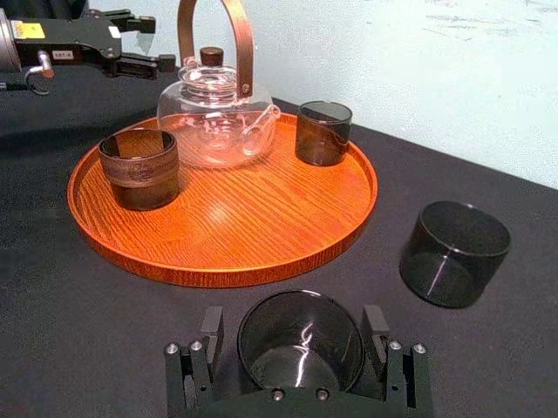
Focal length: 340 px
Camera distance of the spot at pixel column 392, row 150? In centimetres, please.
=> About 48.3 cm from the camera.
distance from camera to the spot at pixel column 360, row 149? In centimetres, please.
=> 48.1 cm.
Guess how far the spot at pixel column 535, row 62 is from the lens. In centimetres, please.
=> Close to 38.8 cm.
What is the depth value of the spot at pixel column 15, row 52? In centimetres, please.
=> Close to 31.9 cm.
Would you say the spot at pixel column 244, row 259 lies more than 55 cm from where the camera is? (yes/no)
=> no
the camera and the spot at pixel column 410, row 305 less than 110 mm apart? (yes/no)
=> no
